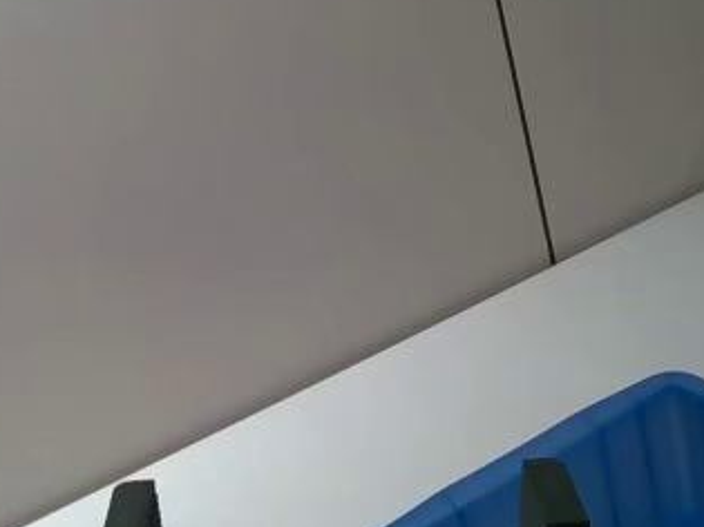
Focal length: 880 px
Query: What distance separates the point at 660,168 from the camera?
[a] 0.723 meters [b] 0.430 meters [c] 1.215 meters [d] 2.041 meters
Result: a
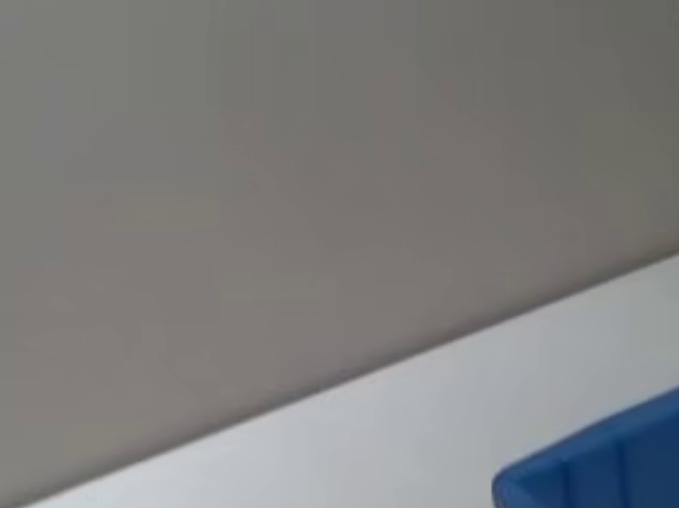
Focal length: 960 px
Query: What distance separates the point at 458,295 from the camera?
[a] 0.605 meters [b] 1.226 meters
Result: a
